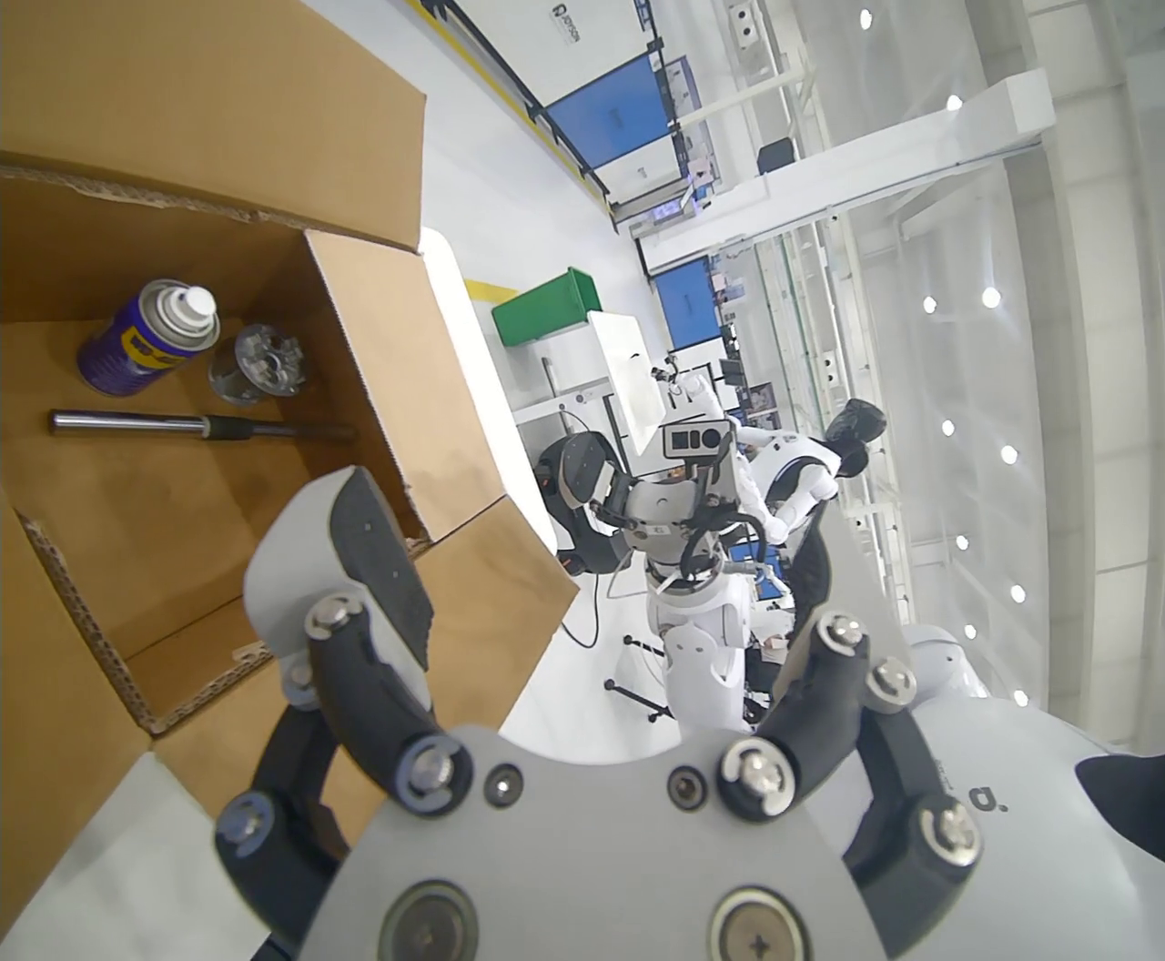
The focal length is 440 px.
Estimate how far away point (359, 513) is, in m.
0.095
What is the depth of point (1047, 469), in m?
4.505
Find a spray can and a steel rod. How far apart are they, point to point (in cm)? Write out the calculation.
Spray can: pixel (146, 337), depth ≈ 23.0 cm
Steel rod: pixel (183, 426), depth ≈ 30.1 cm
Gap in the image plane ≈ 6.2 cm
Depth gap = 30.1 − 23.0 = 7.1 cm
Straight-line distance = √(gap in the image plane² + depth gap²) = √(6.2² + 7.1²) = 9.4 cm
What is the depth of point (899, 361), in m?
5.558
